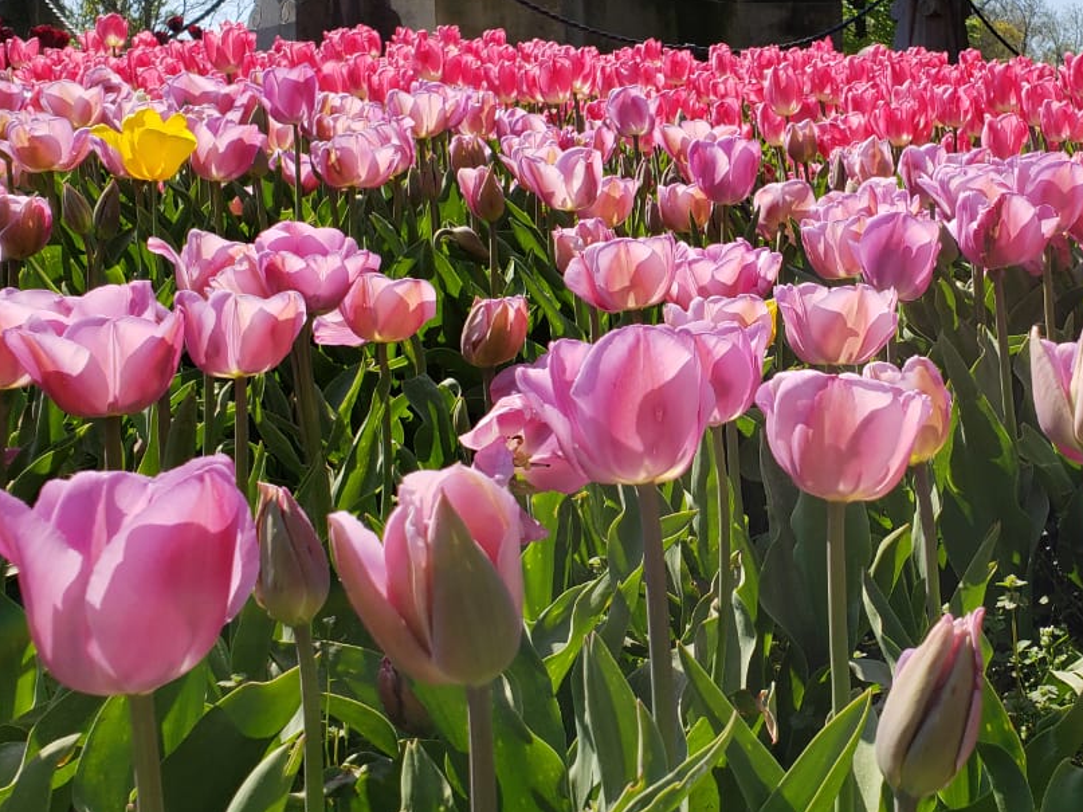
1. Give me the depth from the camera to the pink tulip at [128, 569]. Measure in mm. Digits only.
582
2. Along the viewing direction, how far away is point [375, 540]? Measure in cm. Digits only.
59.0
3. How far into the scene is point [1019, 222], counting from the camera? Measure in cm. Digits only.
71.2
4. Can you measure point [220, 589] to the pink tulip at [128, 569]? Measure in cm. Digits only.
2.6
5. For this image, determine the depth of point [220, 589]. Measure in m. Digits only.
0.585
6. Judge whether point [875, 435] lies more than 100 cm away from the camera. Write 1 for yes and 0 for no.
0
